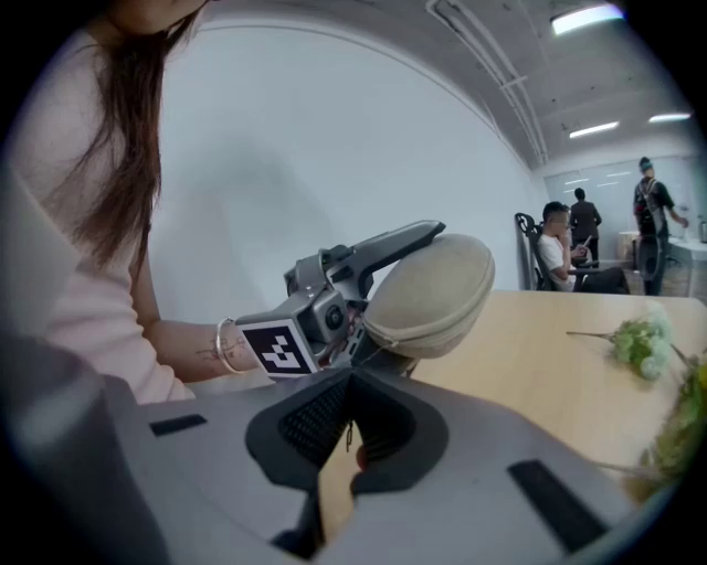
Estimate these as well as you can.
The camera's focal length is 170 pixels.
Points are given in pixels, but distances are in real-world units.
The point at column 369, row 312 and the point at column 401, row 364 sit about 0.047 metres from each other.
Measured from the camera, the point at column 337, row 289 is 0.151 metres away.
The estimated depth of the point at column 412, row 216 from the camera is 0.470 metres.
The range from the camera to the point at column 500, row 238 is 0.792 metres.
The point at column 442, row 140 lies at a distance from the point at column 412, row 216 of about 0.529 metres.
